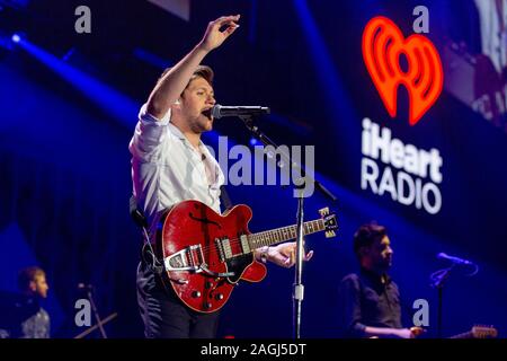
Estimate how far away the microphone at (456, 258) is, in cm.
604.7
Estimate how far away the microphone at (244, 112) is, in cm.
390.0
